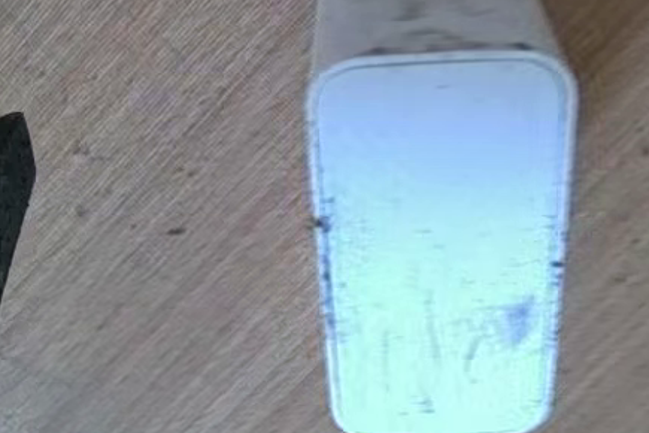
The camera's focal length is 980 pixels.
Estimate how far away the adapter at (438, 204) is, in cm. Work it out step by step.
Physical size ≈ 2.9 cm
Edges: (311, 204), (570, 204)
Size in pixels = 570 - 311 = 259 px
Depth = focal length * physical size / size in pixels = 980 * 2.9 / 259 = 11.0 cm
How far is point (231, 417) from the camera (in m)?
0.18
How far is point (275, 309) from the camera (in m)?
0.17
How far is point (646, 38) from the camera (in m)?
0.15
